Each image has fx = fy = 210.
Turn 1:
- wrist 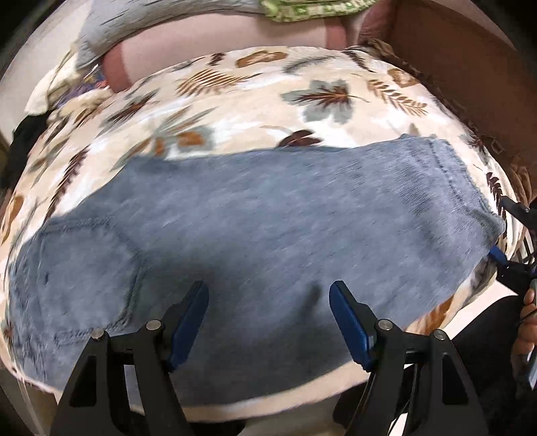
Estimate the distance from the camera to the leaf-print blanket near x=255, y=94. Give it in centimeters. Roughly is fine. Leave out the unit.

28

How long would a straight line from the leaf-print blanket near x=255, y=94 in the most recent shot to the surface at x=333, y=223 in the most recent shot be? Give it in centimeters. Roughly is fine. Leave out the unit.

26

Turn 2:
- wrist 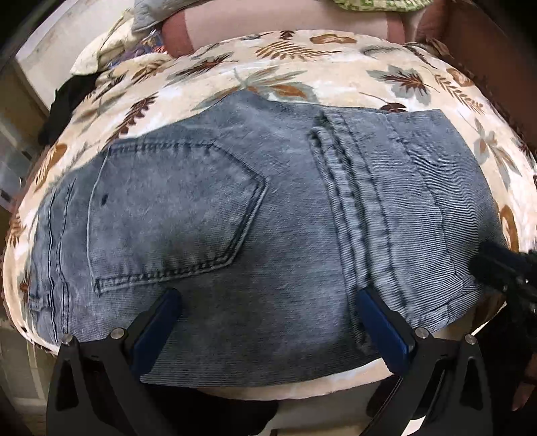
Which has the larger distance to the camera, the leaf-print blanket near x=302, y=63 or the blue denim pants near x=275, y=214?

leaf-print blanket

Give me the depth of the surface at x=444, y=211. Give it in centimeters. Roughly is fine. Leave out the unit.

11

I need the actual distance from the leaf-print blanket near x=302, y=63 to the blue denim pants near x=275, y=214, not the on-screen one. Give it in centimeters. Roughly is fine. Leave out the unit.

30

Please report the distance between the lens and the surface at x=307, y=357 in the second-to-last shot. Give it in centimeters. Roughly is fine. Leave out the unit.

12

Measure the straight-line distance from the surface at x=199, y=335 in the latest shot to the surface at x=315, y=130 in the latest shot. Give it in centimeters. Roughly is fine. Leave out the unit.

17

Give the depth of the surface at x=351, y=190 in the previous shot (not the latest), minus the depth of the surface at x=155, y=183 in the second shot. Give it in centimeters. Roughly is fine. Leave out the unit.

5

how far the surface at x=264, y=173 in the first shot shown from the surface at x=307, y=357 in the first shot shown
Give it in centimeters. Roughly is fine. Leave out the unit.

15

